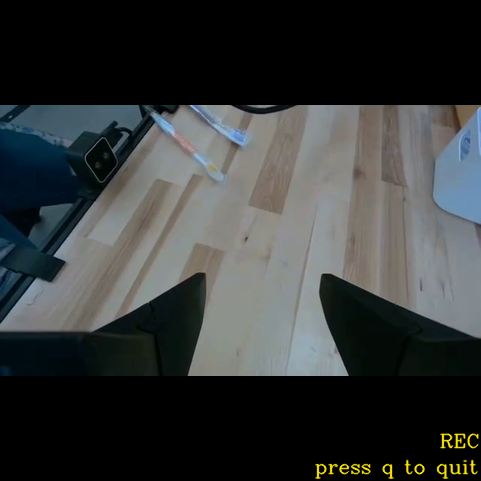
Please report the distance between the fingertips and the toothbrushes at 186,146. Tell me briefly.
The distance from the fingertips to the toothbrushes at 186,146 is 12.4 in.
